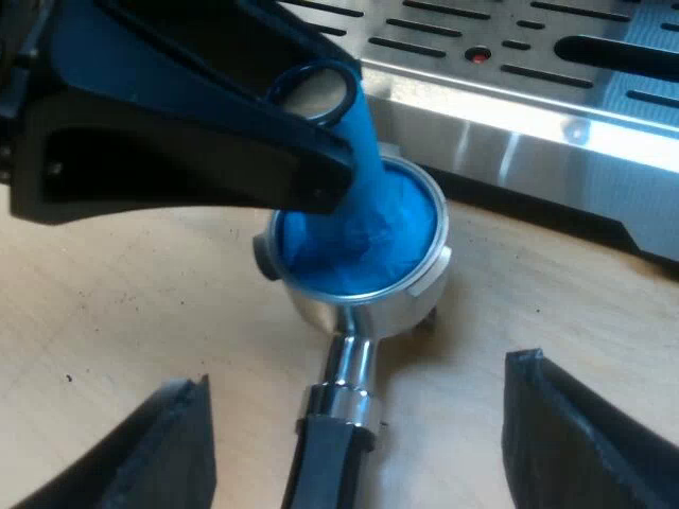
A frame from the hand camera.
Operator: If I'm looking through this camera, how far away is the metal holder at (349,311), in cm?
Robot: 19.6 cm.
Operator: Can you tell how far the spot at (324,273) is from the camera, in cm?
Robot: 20.1 cm.
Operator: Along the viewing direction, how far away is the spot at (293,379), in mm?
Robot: 251 mm.
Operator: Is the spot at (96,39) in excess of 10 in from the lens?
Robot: No.
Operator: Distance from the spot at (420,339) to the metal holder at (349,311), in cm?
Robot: 6.6 cm.
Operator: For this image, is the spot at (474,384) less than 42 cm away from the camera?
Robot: Yes.
